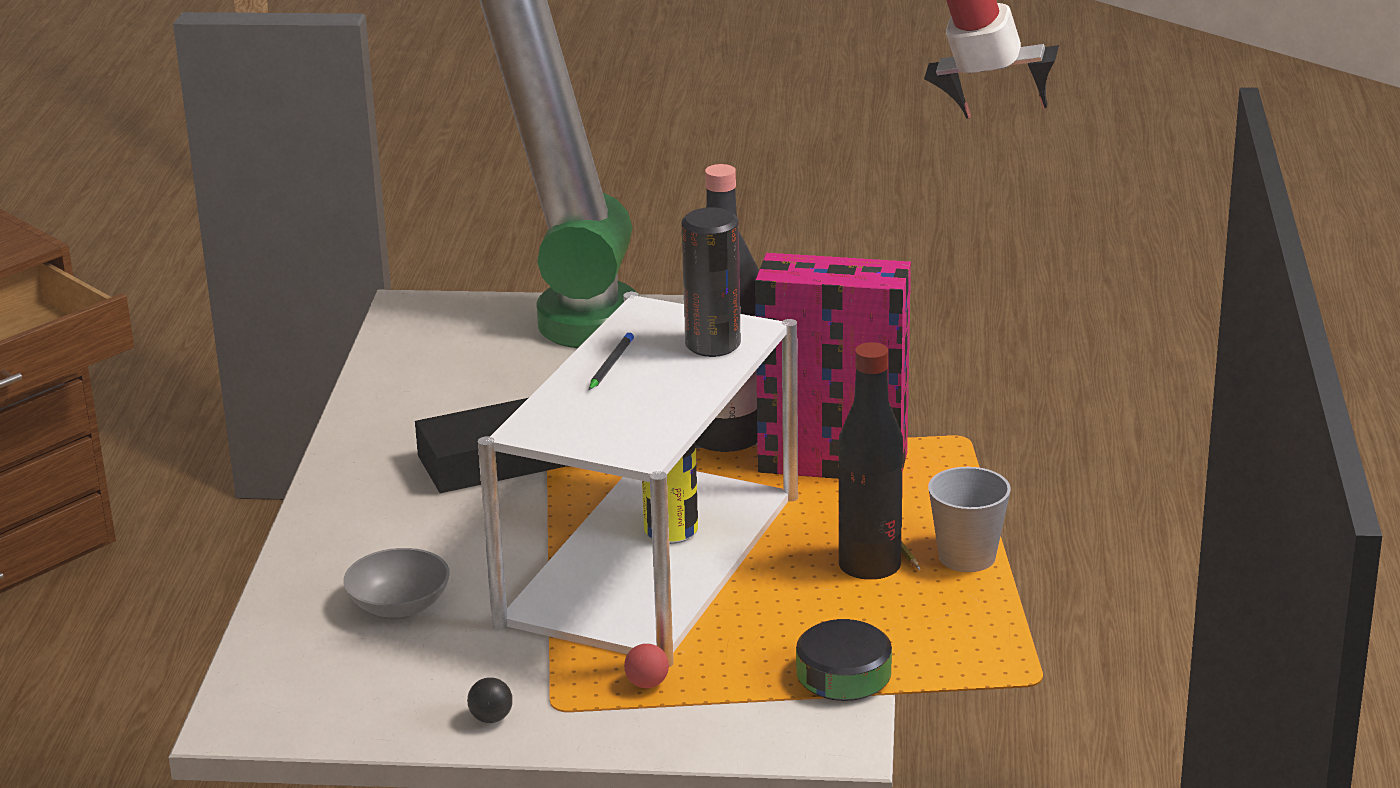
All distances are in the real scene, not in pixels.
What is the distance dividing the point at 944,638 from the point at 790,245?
2.857 metres

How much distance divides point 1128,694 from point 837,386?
140.2cm

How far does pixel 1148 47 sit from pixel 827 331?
3.749 meters

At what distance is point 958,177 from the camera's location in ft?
17.682

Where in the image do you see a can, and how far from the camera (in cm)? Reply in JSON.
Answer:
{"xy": [844, 659], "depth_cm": 222.1}

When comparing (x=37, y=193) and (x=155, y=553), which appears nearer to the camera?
(x=155, y=553)

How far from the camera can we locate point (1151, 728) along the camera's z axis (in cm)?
366.3

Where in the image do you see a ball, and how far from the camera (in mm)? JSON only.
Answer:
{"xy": [646, 665], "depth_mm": 2226}

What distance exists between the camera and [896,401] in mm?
2503

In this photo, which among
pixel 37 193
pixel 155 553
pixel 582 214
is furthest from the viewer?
pixel 37 193

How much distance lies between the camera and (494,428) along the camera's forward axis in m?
2.581

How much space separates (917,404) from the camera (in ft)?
14.843

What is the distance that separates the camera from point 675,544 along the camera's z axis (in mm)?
2442

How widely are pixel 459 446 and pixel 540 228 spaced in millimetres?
2695

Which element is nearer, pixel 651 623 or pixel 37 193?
pixel 651 623

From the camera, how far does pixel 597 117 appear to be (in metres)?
5.729

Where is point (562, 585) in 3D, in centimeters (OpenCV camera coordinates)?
(-13.0, 18.1, 238.4)

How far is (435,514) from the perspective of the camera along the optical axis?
2523mm

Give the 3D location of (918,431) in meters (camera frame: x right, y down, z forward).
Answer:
(0.385, 0.066, 4.439)
